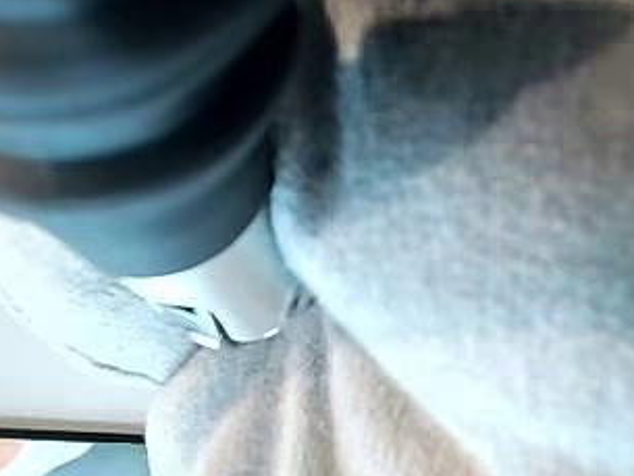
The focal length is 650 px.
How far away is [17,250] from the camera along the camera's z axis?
0.101 metres

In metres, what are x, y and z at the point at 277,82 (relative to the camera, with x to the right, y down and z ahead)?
(-0.005, -0.018, 0.076)

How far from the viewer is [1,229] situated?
0.100m

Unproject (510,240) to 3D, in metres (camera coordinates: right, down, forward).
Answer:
(0.026, 0.000, 0.087)

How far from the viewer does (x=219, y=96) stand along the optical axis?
6.9 cm

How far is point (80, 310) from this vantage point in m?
0.106

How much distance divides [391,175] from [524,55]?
0.023 m

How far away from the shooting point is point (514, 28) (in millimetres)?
86

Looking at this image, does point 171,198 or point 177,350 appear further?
point 177,350

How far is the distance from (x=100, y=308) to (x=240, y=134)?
0.154 feet

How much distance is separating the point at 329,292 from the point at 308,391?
2.2 centimetres

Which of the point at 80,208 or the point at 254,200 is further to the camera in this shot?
the point at 254,200

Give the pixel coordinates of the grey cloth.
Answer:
[601,335]

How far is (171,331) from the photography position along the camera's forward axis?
0.366ft

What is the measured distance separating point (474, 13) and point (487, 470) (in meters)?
0.064

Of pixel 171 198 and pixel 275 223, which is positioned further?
pixel 275 223

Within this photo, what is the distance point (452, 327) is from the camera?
0.294ft

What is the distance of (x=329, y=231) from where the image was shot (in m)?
0.097
